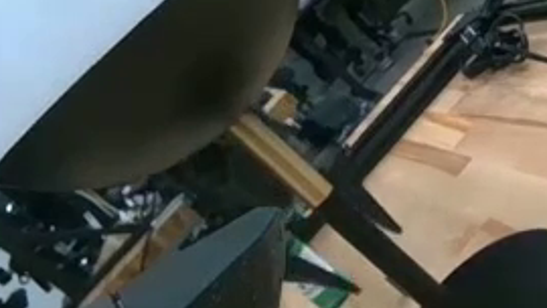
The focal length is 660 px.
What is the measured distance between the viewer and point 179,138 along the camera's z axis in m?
0.288

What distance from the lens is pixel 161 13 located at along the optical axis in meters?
0.252

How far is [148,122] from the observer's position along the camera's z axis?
0.274 meters

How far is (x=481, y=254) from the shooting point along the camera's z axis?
400 millimetres

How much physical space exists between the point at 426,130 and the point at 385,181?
0.247 feet

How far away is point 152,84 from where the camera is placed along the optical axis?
0.264 metres

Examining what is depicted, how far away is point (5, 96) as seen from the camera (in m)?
0.245

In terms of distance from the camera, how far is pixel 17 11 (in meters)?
0.236

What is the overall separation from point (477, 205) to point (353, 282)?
0.150 meters

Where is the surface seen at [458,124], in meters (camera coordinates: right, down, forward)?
(0.192, -0.030, 0.664)

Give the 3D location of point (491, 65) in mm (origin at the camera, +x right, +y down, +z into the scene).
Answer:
(237, -97, 692)

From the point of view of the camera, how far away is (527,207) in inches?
17.52

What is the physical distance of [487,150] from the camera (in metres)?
0.561

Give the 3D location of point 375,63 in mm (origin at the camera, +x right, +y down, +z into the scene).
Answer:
(670, -589, 4267)
